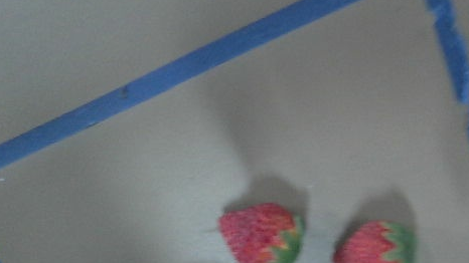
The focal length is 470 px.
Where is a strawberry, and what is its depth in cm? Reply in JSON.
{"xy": [263, 234], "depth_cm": 19.6}
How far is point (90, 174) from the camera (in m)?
0.217
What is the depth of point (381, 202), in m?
0.213
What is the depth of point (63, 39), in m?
0.204
